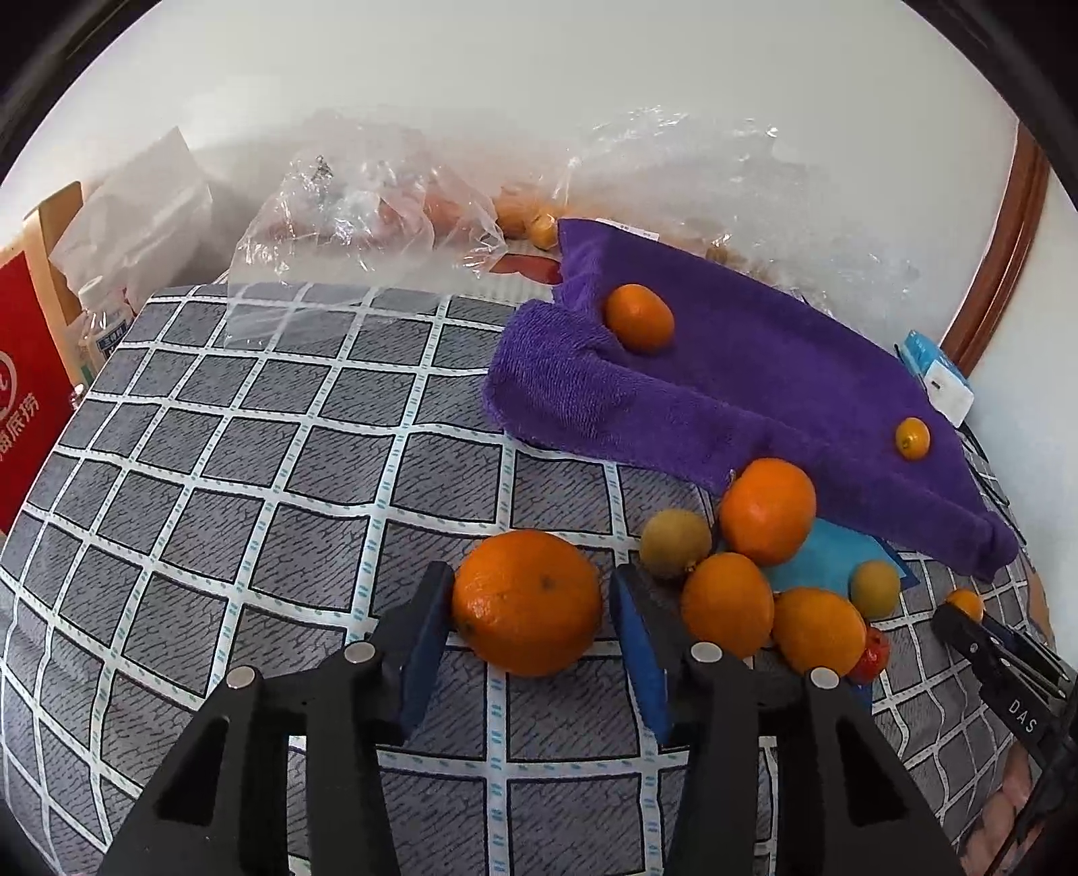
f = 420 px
**Question:** How wide do my fingers need to spread to hold the large orange located at (525,591), in cm?
**Answer:** Roughly 3.8 cm

**Question:** Estimate the distance between the camera and the tiny orange fruit located at (641,321). In cm, please.
**Answer:** Roughly 20.0 cm

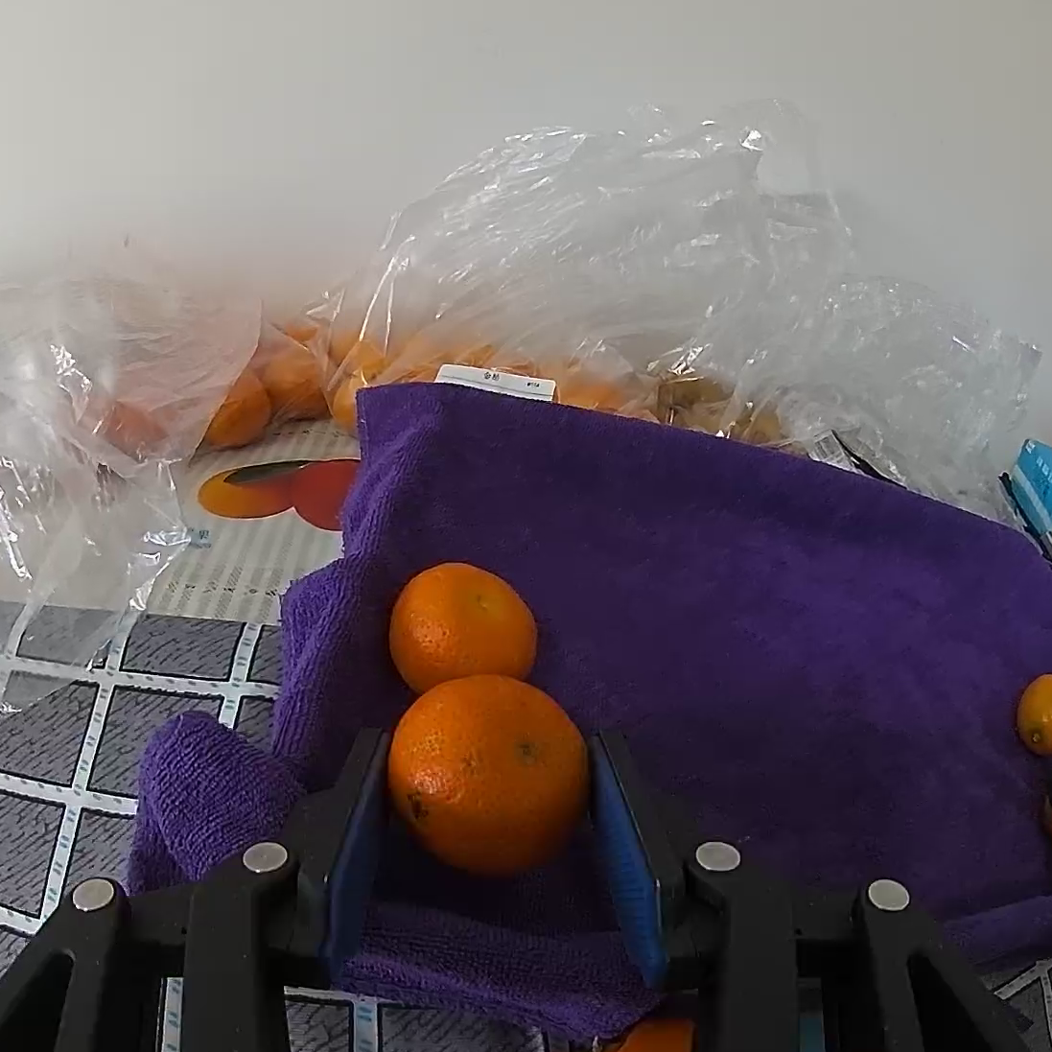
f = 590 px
**Question:** Estimate the distance between the camera and the purple towel located at (810,649). In cm, please.
**Answer:** Roughly 19.4 cm

